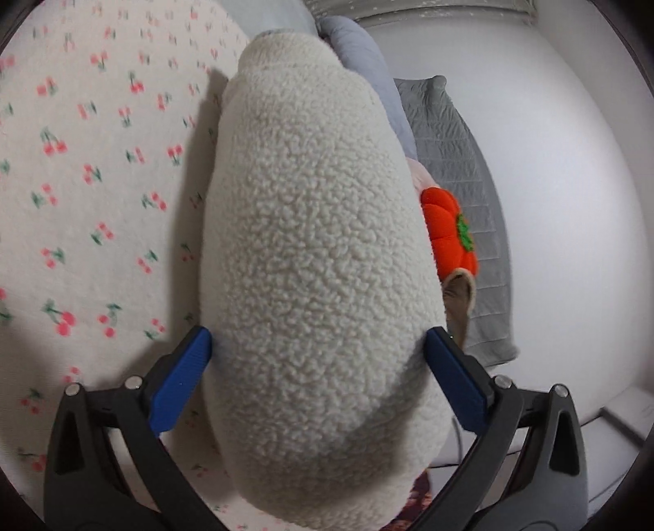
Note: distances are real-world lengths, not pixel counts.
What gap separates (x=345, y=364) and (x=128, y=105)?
195mm

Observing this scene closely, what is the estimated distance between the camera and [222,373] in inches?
4.32

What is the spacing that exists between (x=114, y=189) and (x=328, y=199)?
0.118m

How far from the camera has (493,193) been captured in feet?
3.555

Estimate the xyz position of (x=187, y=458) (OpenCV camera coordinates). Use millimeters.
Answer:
(-84, 129, 109)

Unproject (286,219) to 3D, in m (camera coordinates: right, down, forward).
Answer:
(-0.014, -0.018, 0.115)

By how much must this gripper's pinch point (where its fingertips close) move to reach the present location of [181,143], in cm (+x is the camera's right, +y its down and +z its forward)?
(-9.8, -12.0, 2.1)

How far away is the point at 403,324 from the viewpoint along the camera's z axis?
10.5cm

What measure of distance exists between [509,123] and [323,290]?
69.80 inches

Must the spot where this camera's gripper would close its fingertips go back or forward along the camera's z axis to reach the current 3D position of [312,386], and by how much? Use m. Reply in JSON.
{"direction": "back", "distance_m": 0.036}

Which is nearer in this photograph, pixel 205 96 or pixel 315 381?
pixel 315 381

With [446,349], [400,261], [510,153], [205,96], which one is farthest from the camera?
[510,153]

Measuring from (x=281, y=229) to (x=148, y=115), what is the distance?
129 mm

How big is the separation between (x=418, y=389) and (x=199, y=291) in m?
0.146

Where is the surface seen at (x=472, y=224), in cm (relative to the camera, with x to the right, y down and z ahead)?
(77.3, -17.4, 107.7)

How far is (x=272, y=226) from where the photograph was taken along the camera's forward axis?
0.116 meters

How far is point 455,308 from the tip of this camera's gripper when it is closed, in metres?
0.590

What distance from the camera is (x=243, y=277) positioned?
0.381 feet

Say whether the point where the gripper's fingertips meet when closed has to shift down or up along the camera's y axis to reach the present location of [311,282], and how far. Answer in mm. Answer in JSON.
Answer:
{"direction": "up", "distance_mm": 25}

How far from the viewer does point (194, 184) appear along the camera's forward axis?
0.164 meters

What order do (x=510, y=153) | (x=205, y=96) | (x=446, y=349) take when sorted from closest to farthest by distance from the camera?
(x=446, y=349), (x=205, y=96), (x=510, y=153)

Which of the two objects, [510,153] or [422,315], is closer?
[422,315]

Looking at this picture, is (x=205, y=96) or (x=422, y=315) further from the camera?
(x=205, y=96)

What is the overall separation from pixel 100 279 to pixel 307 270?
105 mm

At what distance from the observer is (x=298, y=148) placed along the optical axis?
125 millimetres

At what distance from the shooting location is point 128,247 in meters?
0.110

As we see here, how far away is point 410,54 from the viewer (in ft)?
4.450
